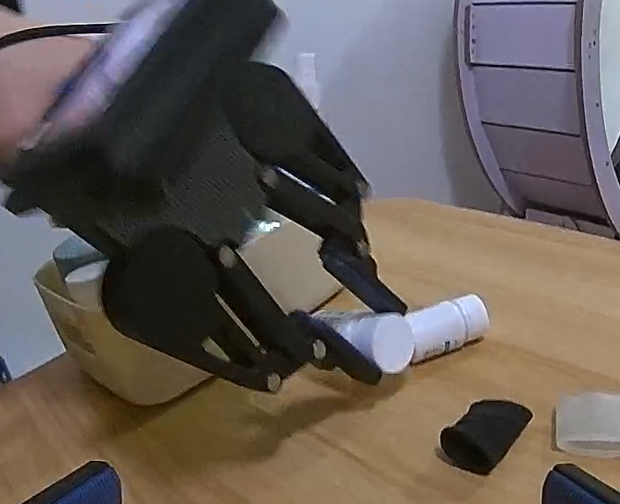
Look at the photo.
**How much extra distance from the camera does the point at 386,10 have compared with the point at 166,500, in cm? No need to be exact.**
~90 cm.

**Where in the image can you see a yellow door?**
This image doesn't seem to have a yellow door in it.

**How far away from the viewer does the held bottle sit, in cm? No need to be exact.**
~32 cm.

